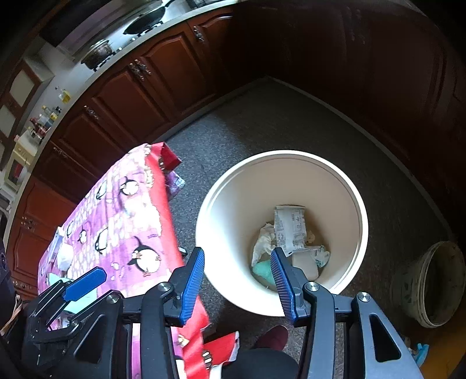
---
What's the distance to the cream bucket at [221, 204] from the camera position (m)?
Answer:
0.330 meters
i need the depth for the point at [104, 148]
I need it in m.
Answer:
1.015 meters
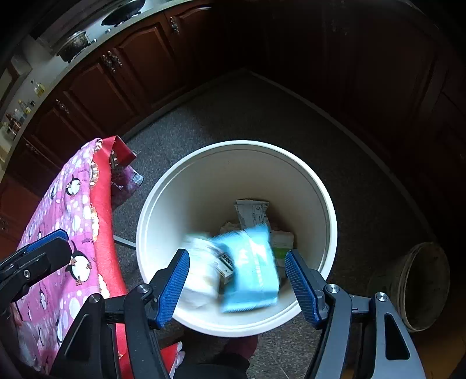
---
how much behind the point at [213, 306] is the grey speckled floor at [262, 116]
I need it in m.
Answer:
0.648 meters
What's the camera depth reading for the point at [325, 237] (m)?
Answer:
0.191 meters
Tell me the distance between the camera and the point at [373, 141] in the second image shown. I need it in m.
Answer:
0.559 meters
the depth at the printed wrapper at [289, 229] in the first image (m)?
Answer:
0.410 meters
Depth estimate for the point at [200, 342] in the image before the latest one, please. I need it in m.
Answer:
0.142 meters
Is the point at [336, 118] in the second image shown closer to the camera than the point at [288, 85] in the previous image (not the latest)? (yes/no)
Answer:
yes
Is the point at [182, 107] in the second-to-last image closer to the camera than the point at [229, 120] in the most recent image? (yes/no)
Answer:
no
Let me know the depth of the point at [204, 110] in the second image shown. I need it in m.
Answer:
1.033 meters
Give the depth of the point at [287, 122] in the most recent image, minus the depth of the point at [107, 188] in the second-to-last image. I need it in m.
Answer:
0.524 meters
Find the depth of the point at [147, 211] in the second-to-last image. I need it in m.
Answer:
0.244 meters
